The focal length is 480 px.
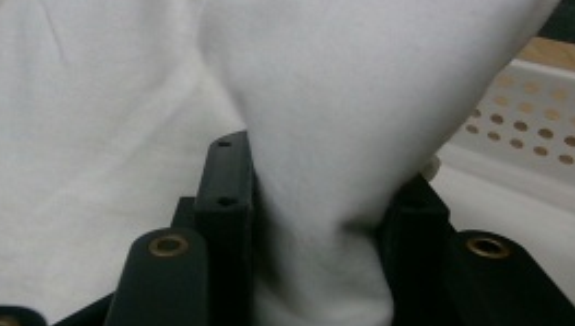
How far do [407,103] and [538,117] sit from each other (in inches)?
10.50

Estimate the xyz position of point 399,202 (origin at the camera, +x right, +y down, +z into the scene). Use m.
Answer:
(0.018, 0.006, 0.080)

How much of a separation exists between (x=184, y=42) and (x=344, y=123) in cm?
5.4

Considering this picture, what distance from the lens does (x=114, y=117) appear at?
0.119m

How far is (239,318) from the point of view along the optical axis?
8.0 cm

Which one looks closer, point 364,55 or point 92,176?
point 364,55

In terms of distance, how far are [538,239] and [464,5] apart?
271mm

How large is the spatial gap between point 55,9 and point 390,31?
111 mm

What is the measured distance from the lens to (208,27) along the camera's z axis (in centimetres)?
10.8

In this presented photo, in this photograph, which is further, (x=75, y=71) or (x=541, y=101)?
(x=541, y=101)

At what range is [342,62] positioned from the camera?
0.081 metres

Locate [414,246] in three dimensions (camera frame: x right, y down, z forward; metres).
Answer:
(0.020, 0.013, 0.079)

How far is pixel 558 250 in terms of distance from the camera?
0.970 feet

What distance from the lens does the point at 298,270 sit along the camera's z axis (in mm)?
85

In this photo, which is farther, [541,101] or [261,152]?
[541,101]

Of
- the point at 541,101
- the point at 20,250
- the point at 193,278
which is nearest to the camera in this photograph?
the point at 193,278

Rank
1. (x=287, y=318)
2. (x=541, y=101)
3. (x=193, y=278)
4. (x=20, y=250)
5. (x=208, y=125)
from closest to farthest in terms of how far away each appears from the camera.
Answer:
(x=193, y=278)
(x=287, y=318)
(x=208, y=125)
(x=20, y=250)
(x=541, y=101)

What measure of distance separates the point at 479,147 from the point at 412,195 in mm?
289

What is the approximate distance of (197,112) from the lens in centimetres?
11.3

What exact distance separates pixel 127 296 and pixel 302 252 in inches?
1.36

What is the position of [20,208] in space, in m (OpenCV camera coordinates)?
(-0.079, 0.014, 0.136)

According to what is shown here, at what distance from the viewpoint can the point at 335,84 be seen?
8.1 centimetres

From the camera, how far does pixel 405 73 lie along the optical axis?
7.5 centimetres
